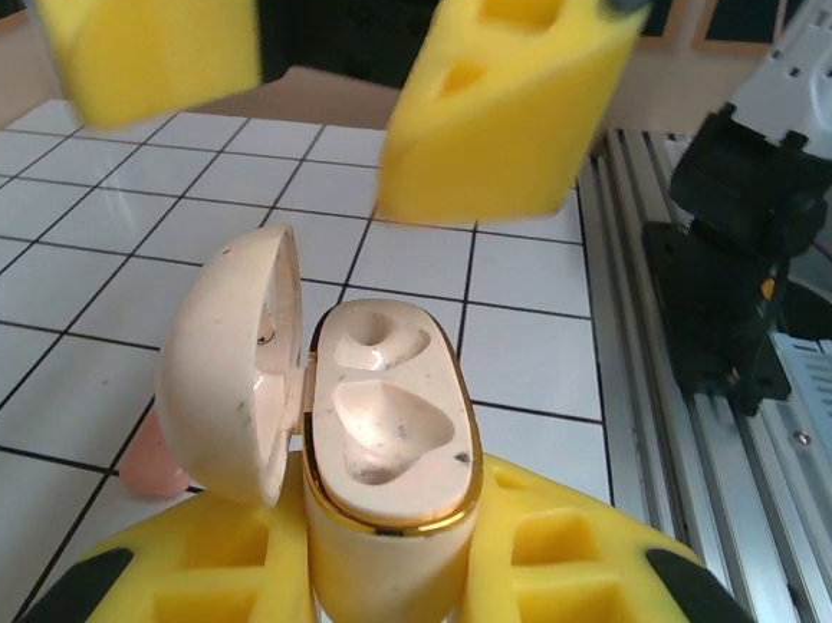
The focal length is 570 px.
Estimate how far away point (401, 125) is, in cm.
7.0
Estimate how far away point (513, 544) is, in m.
0.07
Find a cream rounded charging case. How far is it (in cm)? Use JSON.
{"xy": [380, 406], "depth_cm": 7.7}
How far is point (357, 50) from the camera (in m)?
0.14
